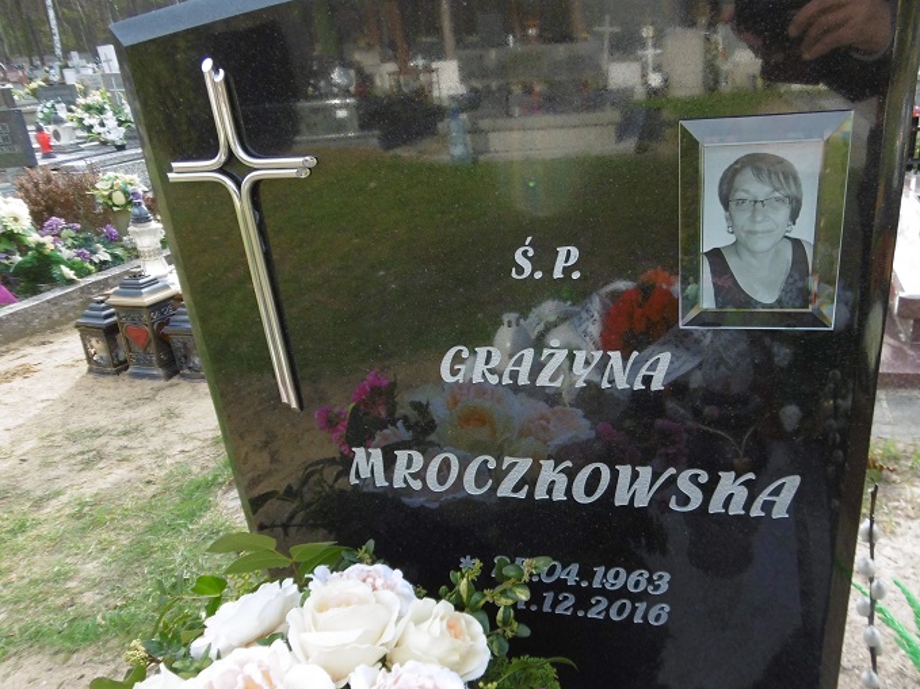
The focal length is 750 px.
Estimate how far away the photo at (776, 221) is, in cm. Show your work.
Edges: (765, 114), (765, 328)
True span ≈ 14.9 cm
Span in pixels = 328 - 114 = 214 px
Depth = focal length × true span / span in pixels = 750 × 14.9 / 214 = 52.2 cm
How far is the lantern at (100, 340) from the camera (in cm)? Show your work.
Edges: (94, 298), (111, 374)
True span ≈ 28.9 cm
Span in pixels = √((111 - 94)² + (374 - 298)²) = 78 px
Depth = focal length × true span / span in pixels = 750 × 28.9 / 78 = 277.9 cm
